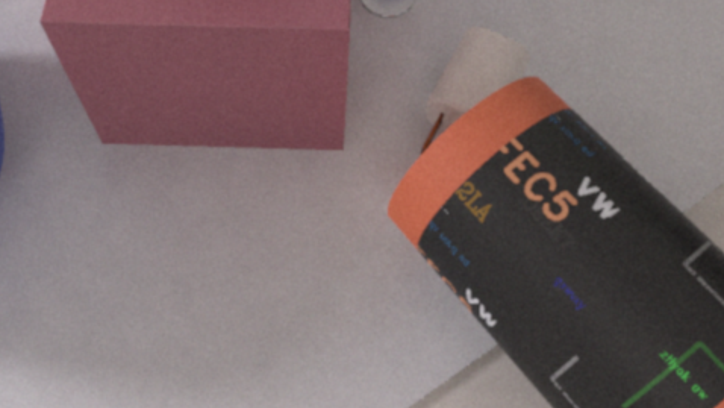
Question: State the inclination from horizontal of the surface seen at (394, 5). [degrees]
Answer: 1 degree

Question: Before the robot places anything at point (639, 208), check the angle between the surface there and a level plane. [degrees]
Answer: 20 degrees

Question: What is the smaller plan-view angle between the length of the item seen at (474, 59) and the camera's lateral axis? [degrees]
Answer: 63 degrees

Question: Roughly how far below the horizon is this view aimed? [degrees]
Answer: 66 degrees

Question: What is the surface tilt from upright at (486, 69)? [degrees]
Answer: 90 degrees

